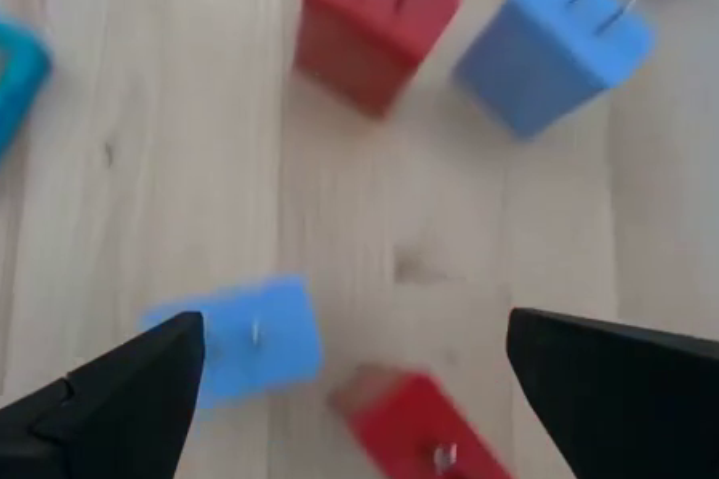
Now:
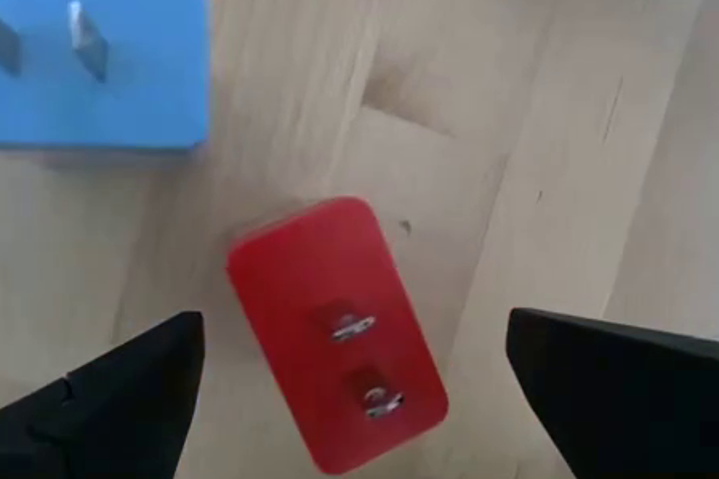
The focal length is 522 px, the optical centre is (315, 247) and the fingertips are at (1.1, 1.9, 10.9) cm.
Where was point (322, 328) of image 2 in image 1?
[424, 459]
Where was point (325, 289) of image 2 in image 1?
[418, 433]
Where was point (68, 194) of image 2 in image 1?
[236, 415]
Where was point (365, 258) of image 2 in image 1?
[439, 408]
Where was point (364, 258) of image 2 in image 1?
[438, 409]
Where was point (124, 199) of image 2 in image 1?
[262, 407]
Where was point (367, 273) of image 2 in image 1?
[442, 417]
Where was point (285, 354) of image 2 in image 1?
out of view
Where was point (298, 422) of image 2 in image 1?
out of view
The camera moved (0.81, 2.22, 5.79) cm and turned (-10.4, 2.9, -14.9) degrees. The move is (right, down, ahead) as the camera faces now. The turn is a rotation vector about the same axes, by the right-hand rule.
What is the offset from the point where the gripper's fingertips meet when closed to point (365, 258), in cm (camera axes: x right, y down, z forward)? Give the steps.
Same point in image 1: (439, 408)
Lens distortion: small
Without the rotation = (439, 408) rotated by (10.4, -2.9, 14.9) degrees = (376, 330)
Disparity in y = 330 - 258 = 72 px
Pixels from centre = 330 - 247 = 83 px
Depth = (focal length * move down - pixels from centre * move ahead) / disparity = (522 * 2.22 - 83 * 5.79) / 72 = (1158.84 - 480.57) / 72 = 678.27 / 72 = 9.4 cm
Right of the camera = (x - centre x) * depth / focal length = (365 - 315) * 9.4 / 522 = 0.9 cm
Down from the camera = (y - centre y) * depth / focal length = (258 - 247) * 9.4 / 522 = 0.2 cm
Offset = (right, down, depth) - fingertips = (0.9, 0.2, 9.4) - (1.1, 1.9, 10.9) = (-0.2, -1.7, -1.5) cm
Between the fingers? no
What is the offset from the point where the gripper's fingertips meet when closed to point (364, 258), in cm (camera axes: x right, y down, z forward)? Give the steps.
Same point in image 1: (438, 409)
Lens distortion: small
Without the rotation = (438, 409) rotated by (10.4, -2.9, 14.9) degrees = (375, 331)
Disparity in y = 331 - 258 = 73 px
Pixels from centre = 331 - 247 = 84 px
Depth = (focal length * move down - pixels from centre * move ahead) / disparity = (522 * 2.22 - 84 * 5.79) / 73 = (1158.84 - 486.36) / 73 = 672.48 / 73 = 9.2 cm
Right of the camera = (x - centre x) * depth / focal length = (364 - 315) * 9.2 / 522 = 0.9 cm
Down from the camera = (y - centre y) * depth / focal length = (258 - 247) * 9.2 / 522 = 0.2 cm
Offset = (right, down, depth) - fingertips = (0.9, 0.2, 9.2) - (1.1, 1.9, 10.9) = (-0.2, -1.7, -1.7) cm
Between the fingers? no
